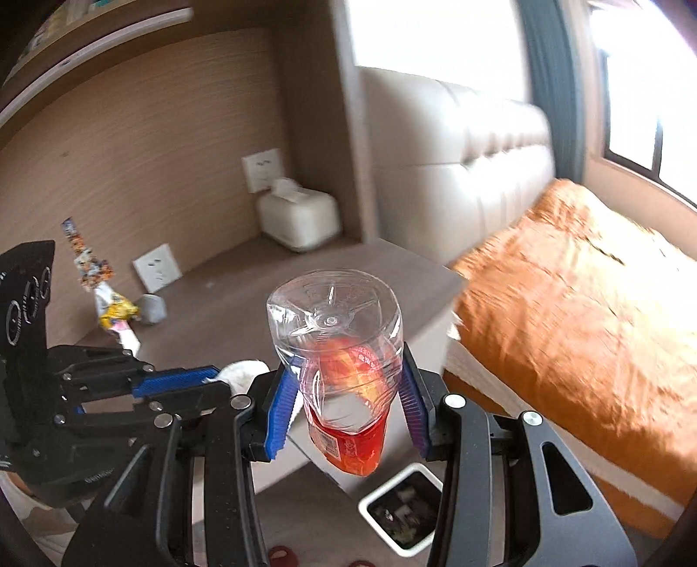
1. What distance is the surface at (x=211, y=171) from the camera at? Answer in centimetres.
46.3 centimetres
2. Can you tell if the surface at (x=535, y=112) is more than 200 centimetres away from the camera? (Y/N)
N
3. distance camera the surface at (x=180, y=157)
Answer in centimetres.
40.6 centimetres
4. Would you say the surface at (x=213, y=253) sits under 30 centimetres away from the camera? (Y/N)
N
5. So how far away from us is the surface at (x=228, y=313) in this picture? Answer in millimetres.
385 millimetres
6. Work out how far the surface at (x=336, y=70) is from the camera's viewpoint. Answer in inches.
12.5 inches
